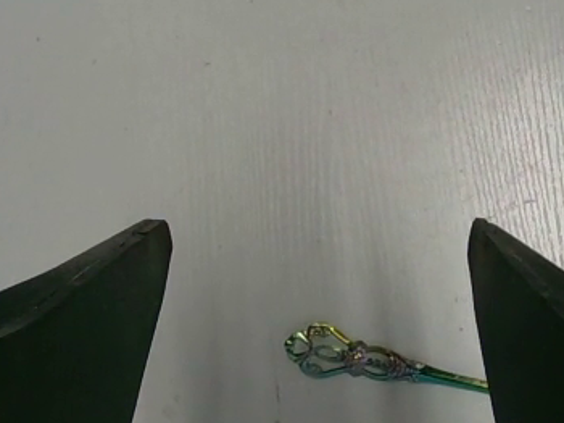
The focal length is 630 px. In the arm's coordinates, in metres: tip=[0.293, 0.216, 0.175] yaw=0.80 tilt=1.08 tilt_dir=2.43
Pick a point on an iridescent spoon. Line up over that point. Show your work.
Iridescent spoon: pixel (323, 352)
Spot straight below the gripper: (370, 263)
Gap right in the picture ≈ -0.023 m
Gap up in the picture ≈ -0.044 m
Picture right, in the arm's axes = (cos(yaw), sin(yaw)) = (cos(0.80), sin(0.80)) = (0.697, 0.717)
Picture up, in the arm's axes = (-sin(yaw), cos(yaw)) = (-0.717, 0.697)
Move = gap right · picture right + gap up · picture up = -0.023 · (0.697, 0.717) + (-0.044) · (-0.717, 0.697) = (0.016, -0.047) m
Goal = tip + move = (0.293, 0.216) + (0.016, -0.047) = (0.309, 0.169) m
Distance to move = √(0.016² + (-0.047)²) = 0.050 m
Already lined up (within 0.02 m)? 0.050 ≥ 0.02, so no
